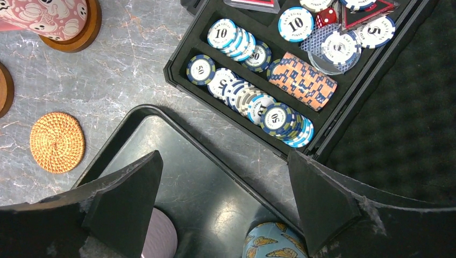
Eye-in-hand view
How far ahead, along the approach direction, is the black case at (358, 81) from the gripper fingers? 12.9 centimeters
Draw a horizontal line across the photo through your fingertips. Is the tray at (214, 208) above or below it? Below
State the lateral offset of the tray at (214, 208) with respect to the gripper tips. Left: 1.7 centimeters
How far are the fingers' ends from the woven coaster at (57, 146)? 35.1 centimeters
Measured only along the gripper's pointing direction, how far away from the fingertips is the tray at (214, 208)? 4.7 centimeters
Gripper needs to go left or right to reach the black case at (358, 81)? Right
